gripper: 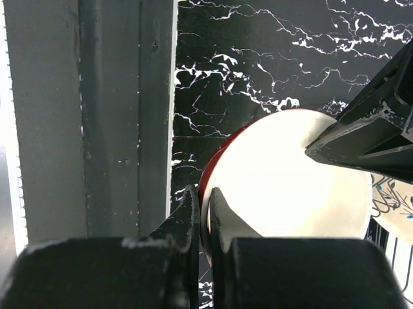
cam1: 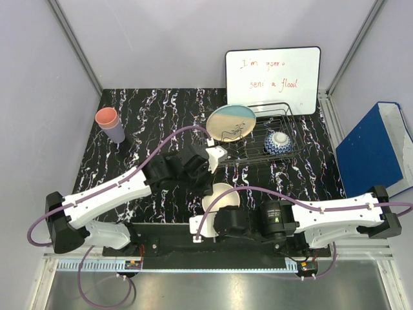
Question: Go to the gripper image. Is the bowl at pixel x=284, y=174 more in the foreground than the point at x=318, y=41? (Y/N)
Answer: Y

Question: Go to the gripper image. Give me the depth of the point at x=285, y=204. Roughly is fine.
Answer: 7 inches

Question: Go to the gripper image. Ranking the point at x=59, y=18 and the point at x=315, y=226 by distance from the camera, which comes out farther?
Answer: the point at x=59, y=18

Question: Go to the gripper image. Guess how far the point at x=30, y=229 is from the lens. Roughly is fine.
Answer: 11 inches

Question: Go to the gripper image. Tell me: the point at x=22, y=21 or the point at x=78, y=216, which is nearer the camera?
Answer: the point at x=22, y=21

